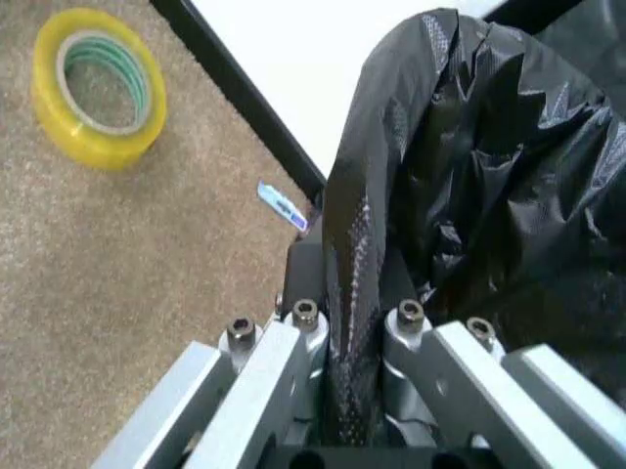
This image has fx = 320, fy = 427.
(1) Work out whether the bag seen at (354,293) or the yellow tape roll seen at (99,84) is the more distant one.
Solution: yellow tape roll
(2) Need depth of pixel (105,387) from the camera. Answer in centimetres. Leave out the unit.
Solution: 33.3
(3) Depth estimate for pixel (263,132), please. Answer in centimetres. Leave out the unit.
Solution: 50.8
(4) What's the distance between the yellow tape roll seen at (99,84) and the bag seen at (354,293)? Answer in centimetres. Leave out the unit.
Solution: 39.2
(5) Let me know the depth of pixel (572,100). Answer in centimetres. Leave out the unit.
Solution: 15.8
